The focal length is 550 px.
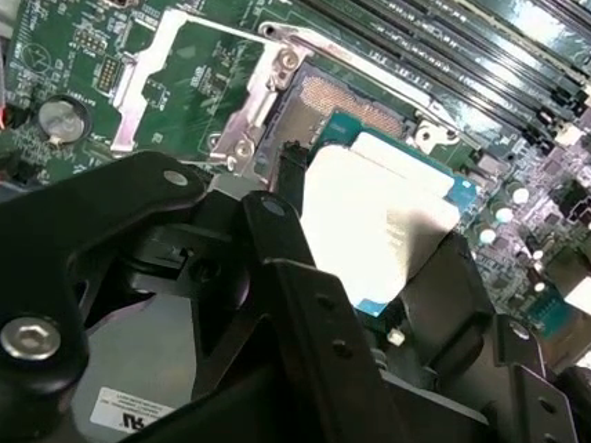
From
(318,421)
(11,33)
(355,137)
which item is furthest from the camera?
(11,33)

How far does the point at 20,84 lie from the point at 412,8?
0.575ft

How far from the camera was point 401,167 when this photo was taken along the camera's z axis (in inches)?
5.85

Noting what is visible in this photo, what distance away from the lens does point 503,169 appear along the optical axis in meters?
0.261

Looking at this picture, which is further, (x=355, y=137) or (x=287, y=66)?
(x=287, y=66)

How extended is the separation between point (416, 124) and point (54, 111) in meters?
0.163

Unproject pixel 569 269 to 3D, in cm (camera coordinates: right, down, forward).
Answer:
(14.0, 2.5, 27.2)

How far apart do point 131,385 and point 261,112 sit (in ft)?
0.417

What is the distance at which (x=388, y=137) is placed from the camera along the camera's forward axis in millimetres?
147

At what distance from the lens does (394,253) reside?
0.155m

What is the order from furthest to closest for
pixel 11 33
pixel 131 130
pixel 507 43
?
pixel 11 33, pixel 507 43, pixel 131 130

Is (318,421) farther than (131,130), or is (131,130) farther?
(131,130)

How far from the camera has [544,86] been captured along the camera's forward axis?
0.238 meters

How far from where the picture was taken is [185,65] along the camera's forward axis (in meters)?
0.245

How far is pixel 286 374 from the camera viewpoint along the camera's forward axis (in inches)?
3.03

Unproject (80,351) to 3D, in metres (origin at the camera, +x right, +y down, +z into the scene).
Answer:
(-0.026, 0.016, 0.065)

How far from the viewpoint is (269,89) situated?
0.793 ft

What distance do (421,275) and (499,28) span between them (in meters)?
0.130

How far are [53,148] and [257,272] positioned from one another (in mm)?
207

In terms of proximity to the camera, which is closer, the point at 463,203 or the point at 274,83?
the point at 463,203

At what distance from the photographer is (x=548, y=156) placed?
257 millimetres

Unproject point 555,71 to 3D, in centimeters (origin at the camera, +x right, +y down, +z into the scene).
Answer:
(11.3, -6.5, 23.5)

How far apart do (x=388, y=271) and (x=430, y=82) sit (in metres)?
0.117
